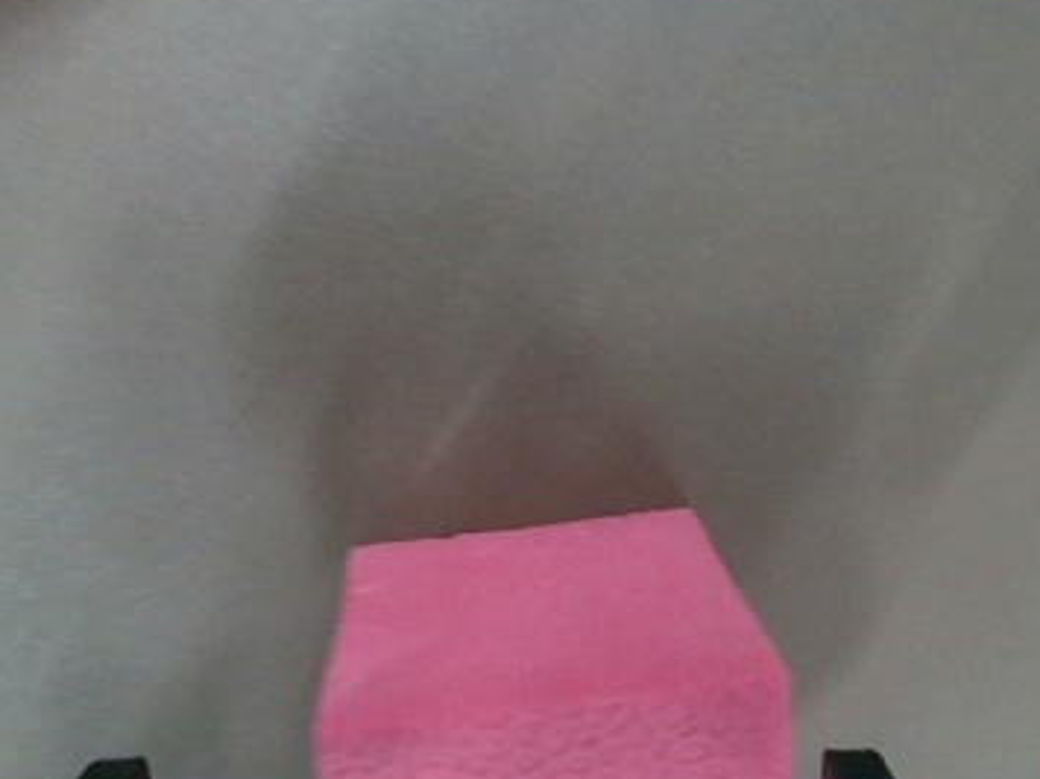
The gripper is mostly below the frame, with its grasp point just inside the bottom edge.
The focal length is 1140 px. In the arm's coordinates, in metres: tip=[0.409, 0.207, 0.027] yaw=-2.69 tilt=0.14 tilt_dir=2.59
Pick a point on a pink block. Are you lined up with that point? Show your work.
Pink block: pixel (552, 727)
Where the gripper would land: (488, 771)
Offset right in the image ≈ 0.007 m
Offset up in the image ≈ 0.021 m
Image right, in the arm's axes = (cos(yaw), sin(yaw)) = (cos(-2.69), sin(-2.69)) = (-0.900, -0.436)
Image up, in the arm's axes = (-sin(yaw), cos(yaw)) = (0.436, -0.900)
Move = offset right * image right + offset up * image up = 0.007 * (-0.900, -0.436) + 0.021 * (0.436, -0.900) = (0.003, -0.022) m
Goal = tip + move = (0.409, 0.207) + (0.003, -0.022) = (0.412, 0.185) m
Length of the move = sqrt(0.003^2 + (-0.022)^2) = 0.022 m
Lined up (within 0.02 m)? 0.022 >= 0.02, so no
